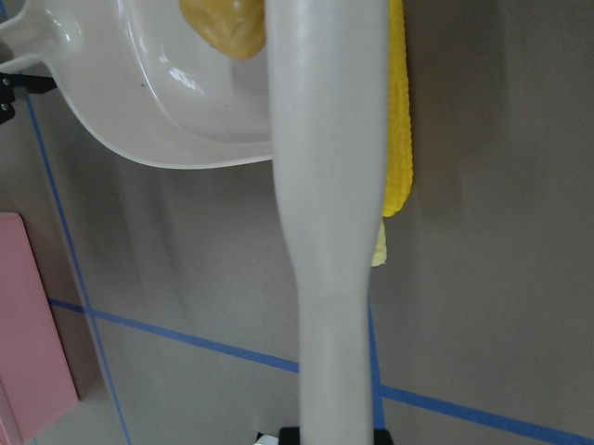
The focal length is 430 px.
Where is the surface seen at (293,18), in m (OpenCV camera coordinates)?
(-0.001, -0.047, 0.100)

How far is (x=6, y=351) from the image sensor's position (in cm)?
56.4

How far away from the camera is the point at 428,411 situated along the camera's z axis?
0.288 metres

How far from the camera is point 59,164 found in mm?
484

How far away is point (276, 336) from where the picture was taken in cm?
35.6

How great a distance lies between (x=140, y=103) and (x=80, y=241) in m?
0.263

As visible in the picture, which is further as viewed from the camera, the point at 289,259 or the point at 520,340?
the point at 289,259

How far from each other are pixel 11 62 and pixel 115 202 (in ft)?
0.569

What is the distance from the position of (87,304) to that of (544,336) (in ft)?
1.679

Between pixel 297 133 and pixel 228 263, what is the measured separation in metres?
0.274

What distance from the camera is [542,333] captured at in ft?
0.759

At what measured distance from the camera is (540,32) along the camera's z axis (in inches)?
7.61

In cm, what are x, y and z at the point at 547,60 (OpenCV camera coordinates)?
(11.3, -7.3, 19.5)

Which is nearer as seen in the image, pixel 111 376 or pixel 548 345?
pixel 548 345

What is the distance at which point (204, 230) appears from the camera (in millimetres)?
370

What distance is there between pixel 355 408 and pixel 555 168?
16.2 centimetres

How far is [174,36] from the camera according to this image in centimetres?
31.0

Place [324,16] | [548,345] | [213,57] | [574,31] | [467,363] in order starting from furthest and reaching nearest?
[213,57], [467,363], [548,345], [574,31], [324,16]

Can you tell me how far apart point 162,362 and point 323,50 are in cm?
45.3

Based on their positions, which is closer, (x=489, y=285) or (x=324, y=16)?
(x=324, y=16)

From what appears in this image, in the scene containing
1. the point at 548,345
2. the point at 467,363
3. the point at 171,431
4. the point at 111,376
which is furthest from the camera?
the point at 111,376

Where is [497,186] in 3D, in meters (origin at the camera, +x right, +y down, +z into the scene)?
(0.104, -0.018, 0.223)

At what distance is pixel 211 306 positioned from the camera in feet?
1.300
